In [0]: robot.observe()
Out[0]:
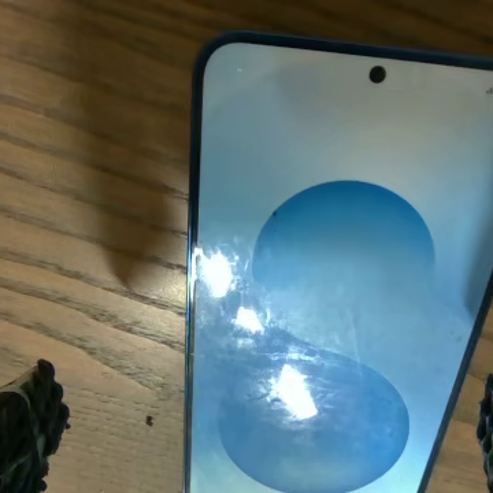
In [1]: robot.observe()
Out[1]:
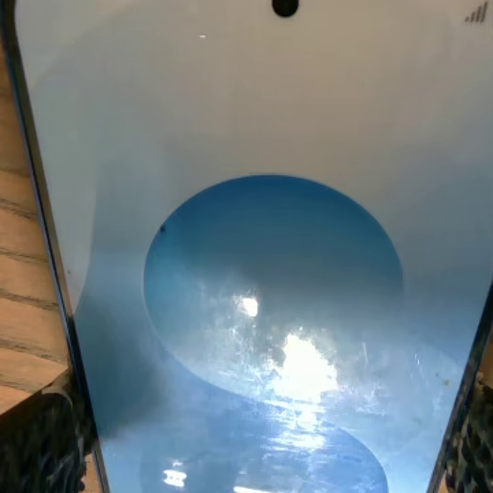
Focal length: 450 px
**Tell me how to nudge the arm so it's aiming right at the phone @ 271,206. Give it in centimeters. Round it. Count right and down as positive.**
(0, -5)

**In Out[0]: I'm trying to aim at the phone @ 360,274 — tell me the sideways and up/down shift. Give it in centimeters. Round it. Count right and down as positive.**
(2, -2)

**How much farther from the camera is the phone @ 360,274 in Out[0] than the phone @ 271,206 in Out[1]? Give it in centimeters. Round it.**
4

